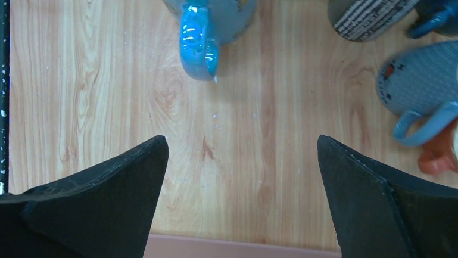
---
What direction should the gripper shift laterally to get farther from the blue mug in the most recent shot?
left

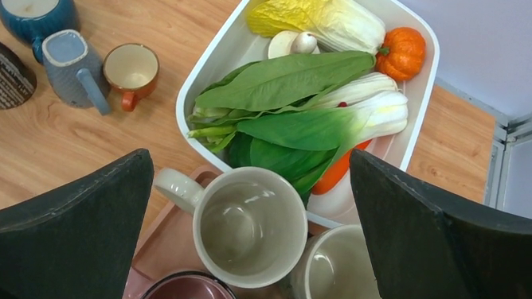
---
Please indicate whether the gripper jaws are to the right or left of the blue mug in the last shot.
right

